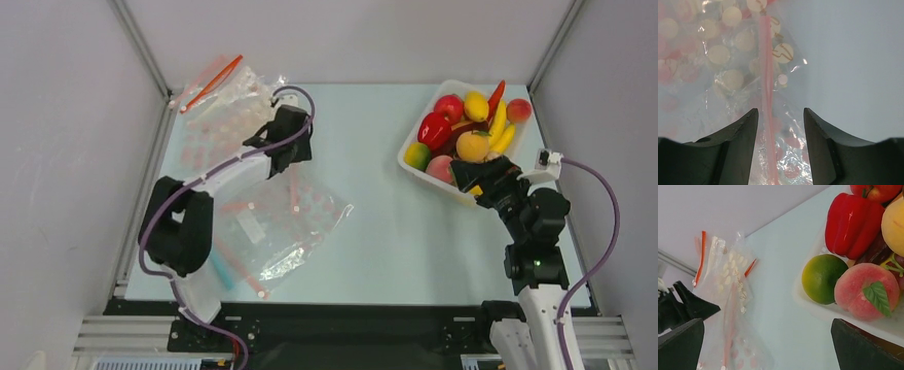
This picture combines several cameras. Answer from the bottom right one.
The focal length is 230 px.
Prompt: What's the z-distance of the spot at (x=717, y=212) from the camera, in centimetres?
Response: 73.2 cm

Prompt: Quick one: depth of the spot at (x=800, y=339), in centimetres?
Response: 42.5 cm

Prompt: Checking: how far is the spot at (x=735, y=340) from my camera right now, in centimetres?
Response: 58.8 cm

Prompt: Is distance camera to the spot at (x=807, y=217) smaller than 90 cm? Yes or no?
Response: Yes

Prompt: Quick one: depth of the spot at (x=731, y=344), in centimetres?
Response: 59.1 cm

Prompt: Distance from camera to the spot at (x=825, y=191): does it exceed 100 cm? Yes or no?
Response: No

